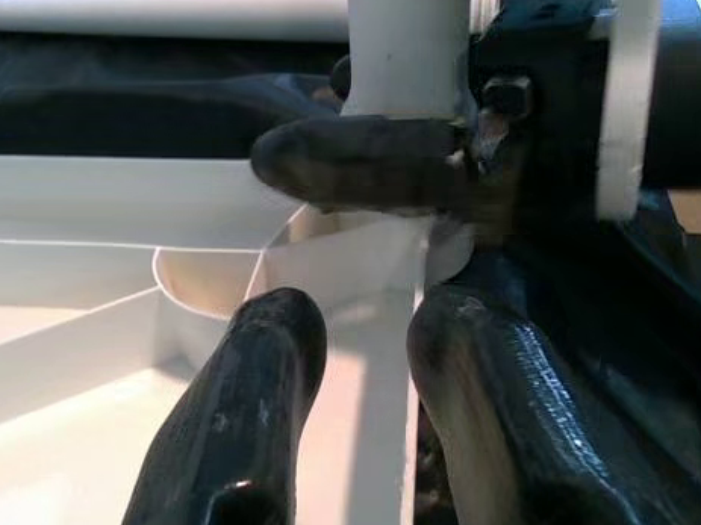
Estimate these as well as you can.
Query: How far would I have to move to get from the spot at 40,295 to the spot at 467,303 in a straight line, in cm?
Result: 19.0
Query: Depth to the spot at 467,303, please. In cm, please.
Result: 8.7
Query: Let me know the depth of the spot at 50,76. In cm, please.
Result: 44.2
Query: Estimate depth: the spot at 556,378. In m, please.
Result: 0.069
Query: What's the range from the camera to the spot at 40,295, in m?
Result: 0.224
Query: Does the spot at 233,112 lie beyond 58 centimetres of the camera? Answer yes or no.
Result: No
